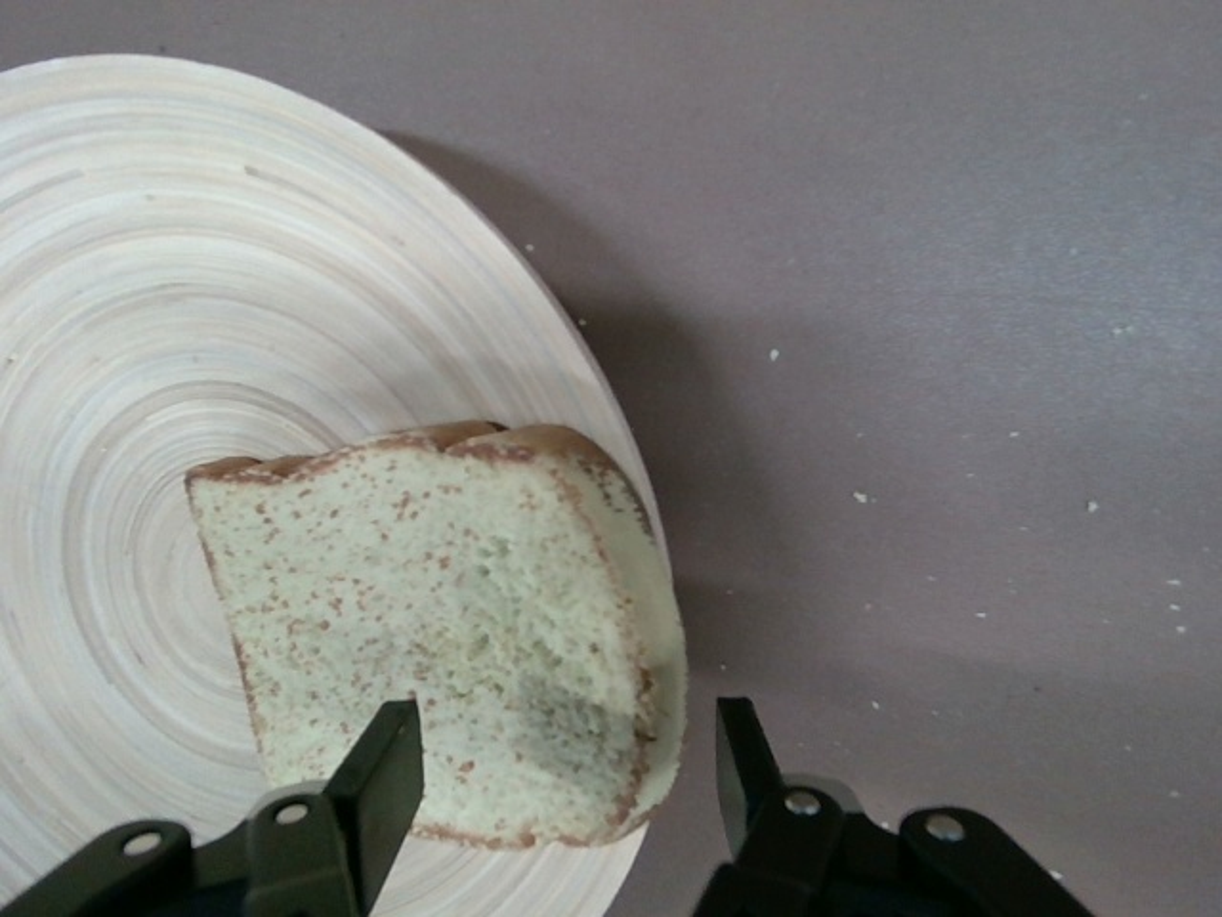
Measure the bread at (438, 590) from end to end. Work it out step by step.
True size ≈ 10.6 cm
Opposite edges: (414, 430), (478, 843)
Size in pixels = sqrt((478 - 414)^2 + (843 - 430)^2) = 418 px
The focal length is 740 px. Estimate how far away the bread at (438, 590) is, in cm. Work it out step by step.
Distance from the camera = focal length * true size / size in pixels = 740 * 10.6 / 418 = 18.8 cm
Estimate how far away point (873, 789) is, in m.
0.214
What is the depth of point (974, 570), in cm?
19.7
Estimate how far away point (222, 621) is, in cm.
23.9
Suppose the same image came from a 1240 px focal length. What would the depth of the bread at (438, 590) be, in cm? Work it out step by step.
Distance from the camera = focal length * true size / size in pixels = 1240 * 10.6 / 418 = 31.4 cm
